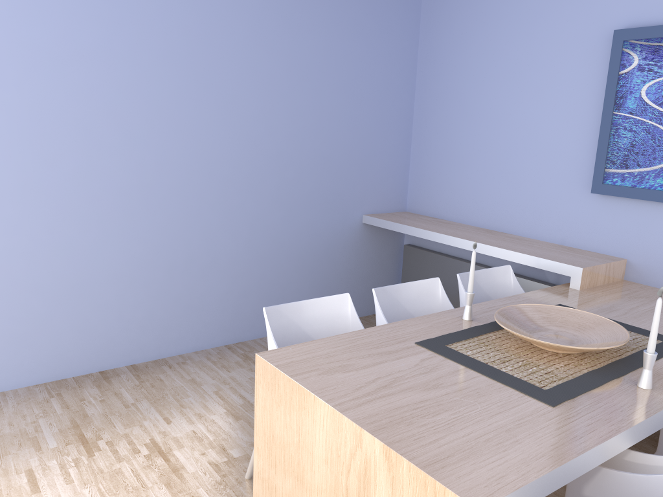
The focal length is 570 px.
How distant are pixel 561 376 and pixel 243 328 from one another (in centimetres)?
249

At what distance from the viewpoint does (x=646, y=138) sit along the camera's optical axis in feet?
10.1

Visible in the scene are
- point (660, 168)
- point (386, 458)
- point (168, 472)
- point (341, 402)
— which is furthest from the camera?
point (660, 168)

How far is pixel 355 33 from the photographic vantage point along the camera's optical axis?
4.07 m

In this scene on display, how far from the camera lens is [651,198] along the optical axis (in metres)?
3.08

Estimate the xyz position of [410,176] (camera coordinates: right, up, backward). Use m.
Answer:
(0.64, 0.58, -4.64)

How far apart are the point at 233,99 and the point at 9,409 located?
2163 millimetres

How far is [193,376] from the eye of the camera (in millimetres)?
3454

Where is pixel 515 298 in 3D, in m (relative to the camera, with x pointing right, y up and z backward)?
(0.91, -0.25, -2.85)

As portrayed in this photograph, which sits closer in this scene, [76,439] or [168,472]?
[168,472]

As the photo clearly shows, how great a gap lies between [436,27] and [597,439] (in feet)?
11.4

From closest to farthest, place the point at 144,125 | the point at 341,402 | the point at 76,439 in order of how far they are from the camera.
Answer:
the point at 341,402 → the point at 76,439 → the point at 144,125

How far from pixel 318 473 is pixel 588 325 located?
1.29 metres

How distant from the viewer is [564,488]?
2.53m

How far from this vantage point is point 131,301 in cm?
349

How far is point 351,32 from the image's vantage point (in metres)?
4.04

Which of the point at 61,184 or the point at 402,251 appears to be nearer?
the point at 61,184

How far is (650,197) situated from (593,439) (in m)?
1.98

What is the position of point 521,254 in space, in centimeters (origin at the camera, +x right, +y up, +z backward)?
(110, -4, -331)

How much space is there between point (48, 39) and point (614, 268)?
3.27 metres

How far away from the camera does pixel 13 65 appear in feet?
9.47

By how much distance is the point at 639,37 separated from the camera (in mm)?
3052

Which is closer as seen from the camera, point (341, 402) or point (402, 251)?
point (341, 402)
